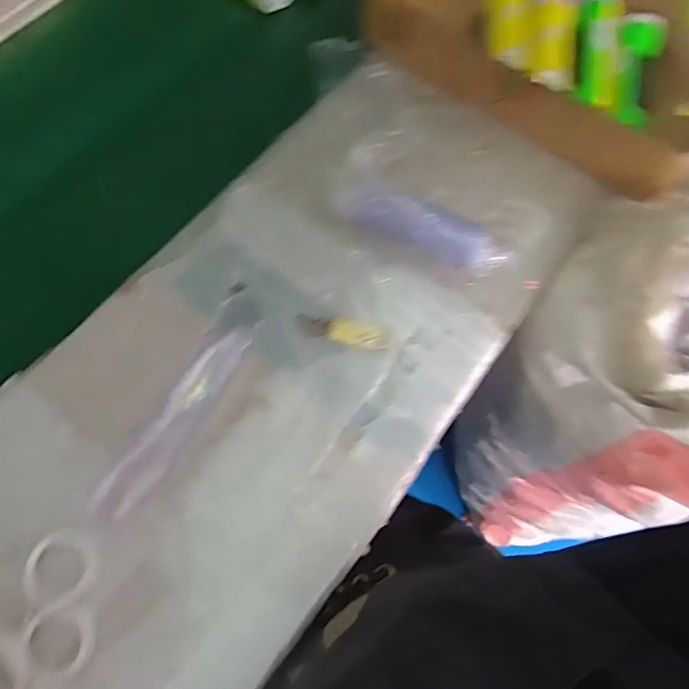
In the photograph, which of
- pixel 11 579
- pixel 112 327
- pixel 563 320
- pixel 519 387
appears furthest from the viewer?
pixel 519 387

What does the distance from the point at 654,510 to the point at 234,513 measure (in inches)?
16.42

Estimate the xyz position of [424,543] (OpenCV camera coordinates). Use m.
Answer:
(0.084, 0.213, 0.533)

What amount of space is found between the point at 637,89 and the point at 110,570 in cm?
67.5

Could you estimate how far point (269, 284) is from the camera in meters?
0.495

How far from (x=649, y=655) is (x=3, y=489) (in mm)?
454

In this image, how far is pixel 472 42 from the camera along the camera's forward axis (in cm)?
56.8

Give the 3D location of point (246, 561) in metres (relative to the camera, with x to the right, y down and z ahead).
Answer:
(-0.082, 0.180, 0.405)

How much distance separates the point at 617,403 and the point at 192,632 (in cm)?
42.4

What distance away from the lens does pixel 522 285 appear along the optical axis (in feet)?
1.702

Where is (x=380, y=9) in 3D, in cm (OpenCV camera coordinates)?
(3.8, -36.5, 55.1)

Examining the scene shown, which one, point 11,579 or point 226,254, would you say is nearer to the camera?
point 11,579

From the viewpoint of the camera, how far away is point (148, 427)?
0.437m

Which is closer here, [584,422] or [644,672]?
[644,672]

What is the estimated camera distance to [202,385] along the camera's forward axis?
17.93 inches

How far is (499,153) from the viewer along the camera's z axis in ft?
1.912

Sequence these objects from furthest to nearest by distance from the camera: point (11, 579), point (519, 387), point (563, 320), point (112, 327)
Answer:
point (519, 387) > point (563, 320) > point (112, 327) > point (11, 579)

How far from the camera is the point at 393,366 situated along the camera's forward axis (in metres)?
0.473

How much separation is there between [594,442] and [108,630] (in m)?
0.480

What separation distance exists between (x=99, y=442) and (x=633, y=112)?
615 millimetres

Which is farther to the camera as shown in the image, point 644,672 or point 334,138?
point 334,138

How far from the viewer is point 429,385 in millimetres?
472

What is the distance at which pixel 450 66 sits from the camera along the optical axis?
59.4cm
